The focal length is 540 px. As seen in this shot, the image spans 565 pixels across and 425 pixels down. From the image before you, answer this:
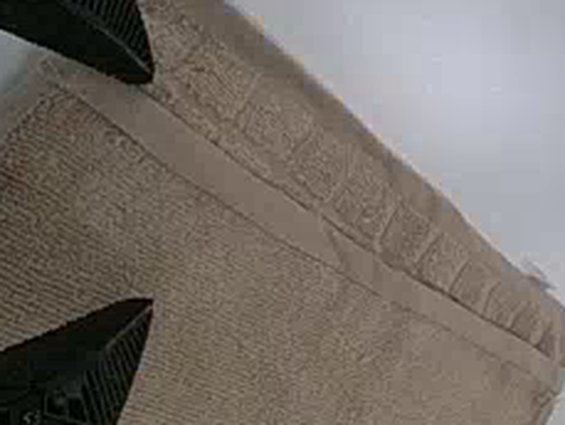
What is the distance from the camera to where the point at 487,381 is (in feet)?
0.983

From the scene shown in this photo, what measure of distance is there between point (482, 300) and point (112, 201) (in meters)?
0.202

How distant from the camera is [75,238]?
0.195 metres

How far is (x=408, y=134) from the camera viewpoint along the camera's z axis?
269 millimetres

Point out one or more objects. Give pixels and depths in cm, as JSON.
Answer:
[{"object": "towel", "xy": [262, 329], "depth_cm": 23.1}]

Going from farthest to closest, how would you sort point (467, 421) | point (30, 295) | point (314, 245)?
1. point (467, 421)
2. point (314, 245)
3. point (30, 295)

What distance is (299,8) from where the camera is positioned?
23.5 centimetres

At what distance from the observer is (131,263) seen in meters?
0.204

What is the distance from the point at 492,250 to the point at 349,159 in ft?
0.365

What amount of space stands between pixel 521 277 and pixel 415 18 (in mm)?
164

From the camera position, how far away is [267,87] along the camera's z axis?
0.221 meters

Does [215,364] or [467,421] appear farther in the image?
[467,421]

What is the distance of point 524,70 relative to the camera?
30.2cm

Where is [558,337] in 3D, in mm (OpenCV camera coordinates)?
(179, 81, 329)

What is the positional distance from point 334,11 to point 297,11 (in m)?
0.019

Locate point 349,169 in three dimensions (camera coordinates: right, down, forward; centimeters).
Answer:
(3.1, -2.0, 24.3)

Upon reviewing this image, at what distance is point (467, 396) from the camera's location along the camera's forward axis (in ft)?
0.960

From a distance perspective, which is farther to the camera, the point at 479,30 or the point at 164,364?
the point at 479,30
